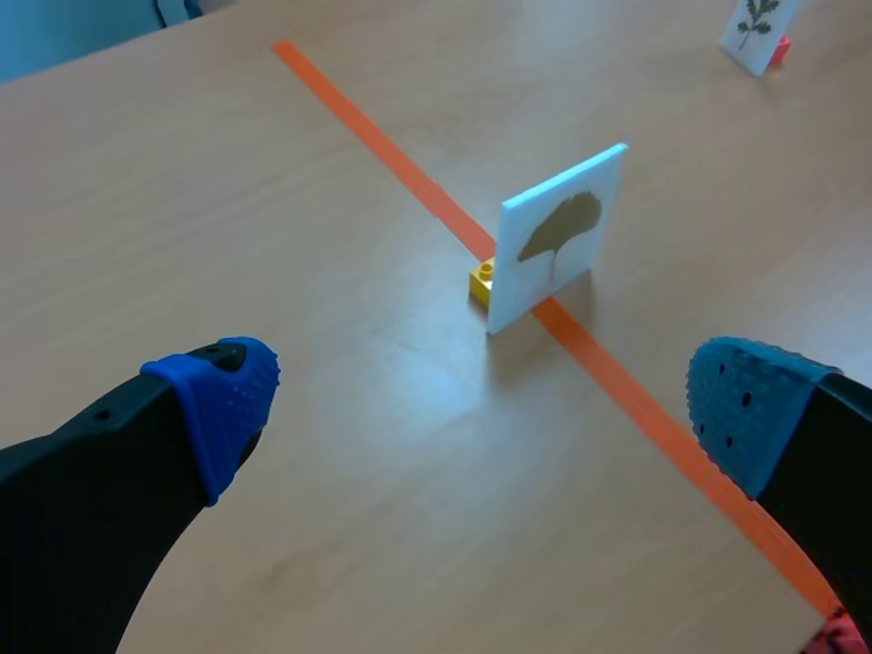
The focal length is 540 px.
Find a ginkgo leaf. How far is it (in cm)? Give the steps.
Pixel: (577, 217)
Opposite edges: (517, 260), (597, 200)
Size in the image = √((597 - 517)² + (260 - 200)²) = 100 px
Real size ≈ 5.8 cm
Depth = focal length × real size / size in the image = 540 × 5.8 / 100 = 31.3 cm
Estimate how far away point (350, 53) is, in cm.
46.3
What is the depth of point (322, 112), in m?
0.43
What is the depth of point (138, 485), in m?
0.08
